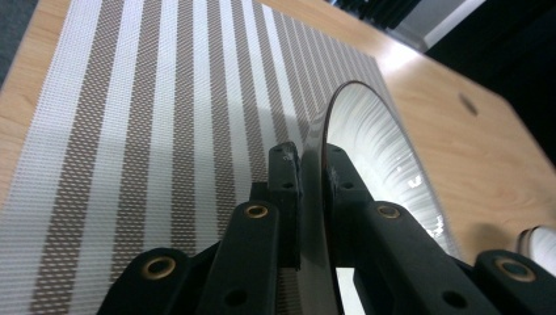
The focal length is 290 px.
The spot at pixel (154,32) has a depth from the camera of 18.6 centimetres.
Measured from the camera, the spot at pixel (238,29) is 23.7 centimetres away.
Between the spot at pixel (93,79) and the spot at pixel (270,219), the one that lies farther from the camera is the spot at pixel (93,79).
